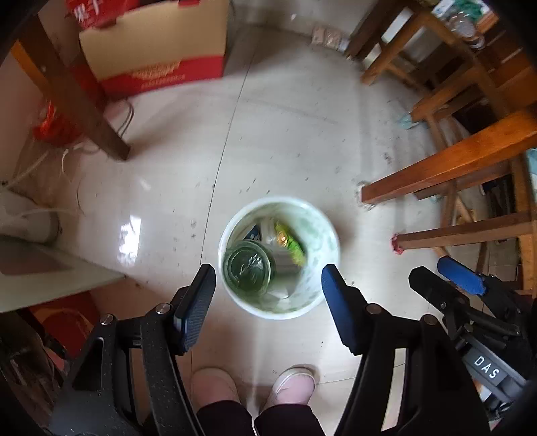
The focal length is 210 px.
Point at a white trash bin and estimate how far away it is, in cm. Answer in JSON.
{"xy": [321, 235], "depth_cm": 34.0}
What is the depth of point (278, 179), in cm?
50.1
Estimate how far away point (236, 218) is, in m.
0.285
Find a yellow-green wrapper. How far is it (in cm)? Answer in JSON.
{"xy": [289, 243], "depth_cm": 41.2}
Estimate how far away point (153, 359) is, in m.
0.047
